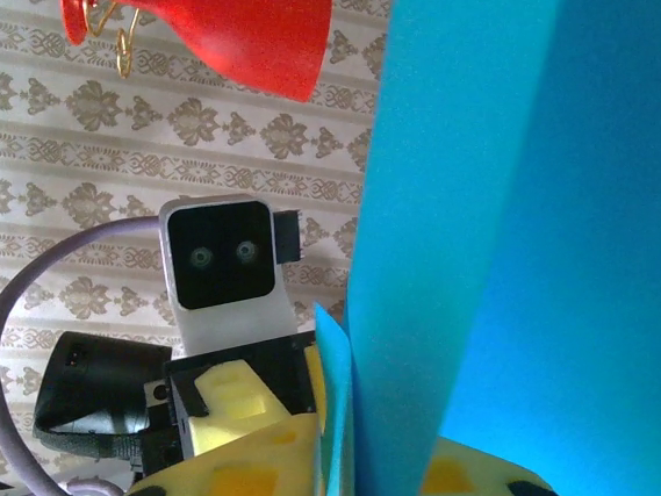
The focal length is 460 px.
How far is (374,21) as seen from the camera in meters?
0.681

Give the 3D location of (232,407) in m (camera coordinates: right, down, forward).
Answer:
(-0.029, 0.048, 0.134)

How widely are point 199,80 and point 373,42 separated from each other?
0.867ft

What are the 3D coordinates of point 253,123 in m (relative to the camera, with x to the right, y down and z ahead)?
(-0.114, -0.185, 0.679)

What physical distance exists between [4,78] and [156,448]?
64.5 cm

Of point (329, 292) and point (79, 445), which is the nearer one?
point (79, 445)

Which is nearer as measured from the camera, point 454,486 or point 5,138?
point 454,486

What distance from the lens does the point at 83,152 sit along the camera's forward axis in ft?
2.099

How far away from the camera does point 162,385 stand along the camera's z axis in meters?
0.182

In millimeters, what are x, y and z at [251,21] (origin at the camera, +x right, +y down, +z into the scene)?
(-54, -153, 309)

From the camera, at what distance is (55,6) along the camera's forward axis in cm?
59.8

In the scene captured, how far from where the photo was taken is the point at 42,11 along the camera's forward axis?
59.7cm

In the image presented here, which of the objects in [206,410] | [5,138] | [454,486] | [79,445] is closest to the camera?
[454,486]

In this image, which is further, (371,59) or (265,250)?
(371,59)

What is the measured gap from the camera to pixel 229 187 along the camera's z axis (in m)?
0.691

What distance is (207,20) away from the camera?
30.6 cm

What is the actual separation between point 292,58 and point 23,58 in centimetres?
49.0

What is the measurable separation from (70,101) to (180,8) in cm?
41.4

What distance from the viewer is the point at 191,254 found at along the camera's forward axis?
0.180m

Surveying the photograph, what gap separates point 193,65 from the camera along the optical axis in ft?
2.122

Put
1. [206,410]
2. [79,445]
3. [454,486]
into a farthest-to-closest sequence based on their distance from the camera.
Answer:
[79,445], [206,410], [454,486]

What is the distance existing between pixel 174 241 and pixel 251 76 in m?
0.198

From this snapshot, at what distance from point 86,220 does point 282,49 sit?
482 mm
